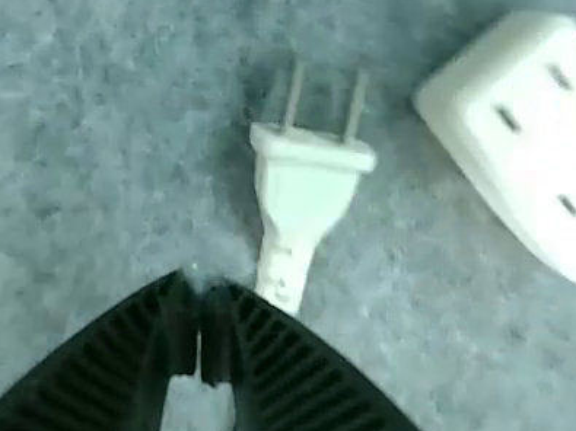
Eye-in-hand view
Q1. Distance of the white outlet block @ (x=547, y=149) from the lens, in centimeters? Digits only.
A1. 12.9

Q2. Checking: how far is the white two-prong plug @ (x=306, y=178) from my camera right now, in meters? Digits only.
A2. 0.136

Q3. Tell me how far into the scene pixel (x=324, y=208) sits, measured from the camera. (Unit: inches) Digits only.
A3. 5.5

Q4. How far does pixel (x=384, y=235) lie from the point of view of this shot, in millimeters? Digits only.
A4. 148

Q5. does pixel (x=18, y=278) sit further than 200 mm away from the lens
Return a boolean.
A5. False

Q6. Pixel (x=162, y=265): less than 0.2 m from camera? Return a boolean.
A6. True

